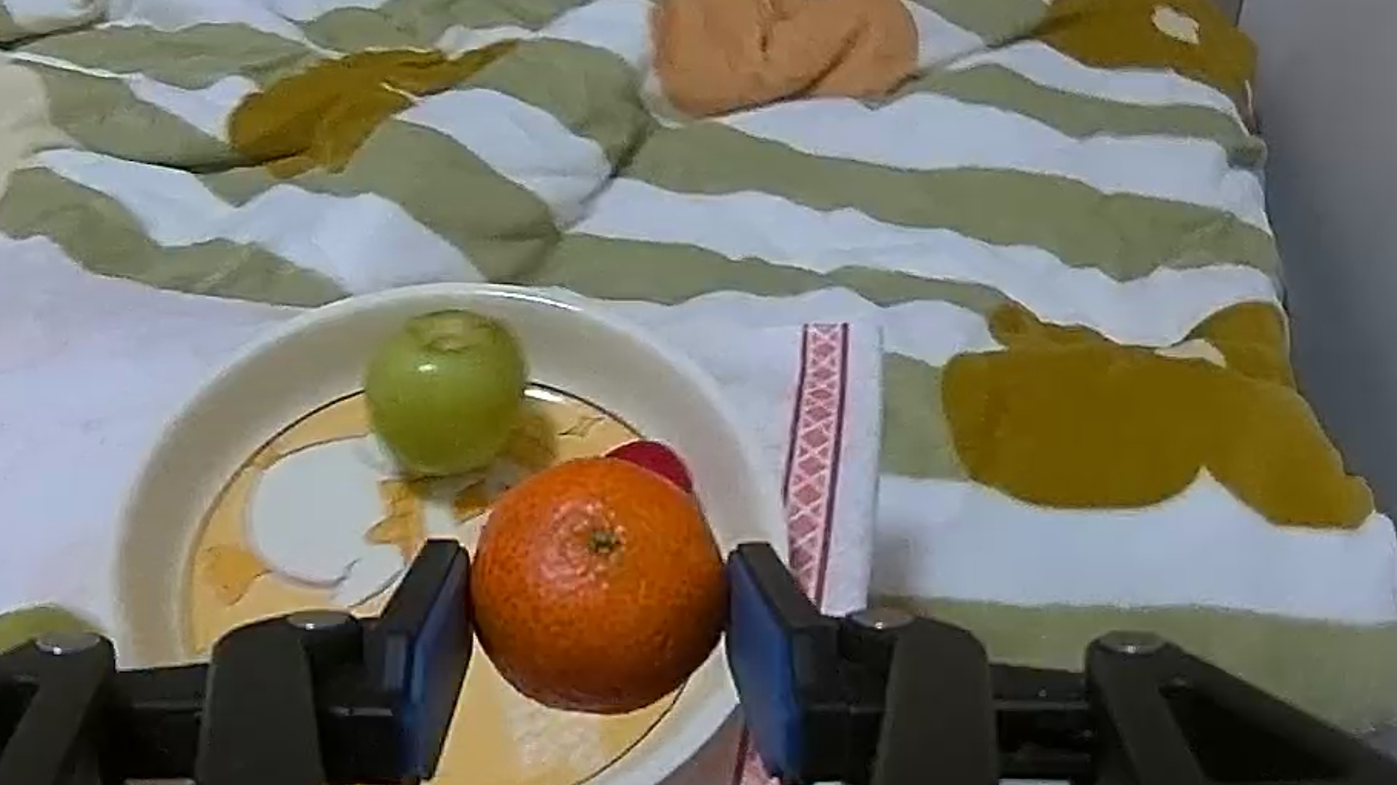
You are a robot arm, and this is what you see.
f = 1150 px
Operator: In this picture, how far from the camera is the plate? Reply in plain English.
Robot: About 36.0cm.
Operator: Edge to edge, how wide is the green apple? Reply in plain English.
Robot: I'd put it at 5.0cm.
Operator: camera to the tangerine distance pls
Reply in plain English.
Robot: The camera is 12.9cm from the tangerine.
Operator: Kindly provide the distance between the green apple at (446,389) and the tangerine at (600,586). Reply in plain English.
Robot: Approximately 21.8cm.
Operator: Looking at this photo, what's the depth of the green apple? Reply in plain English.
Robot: Roughly 34.3cm.
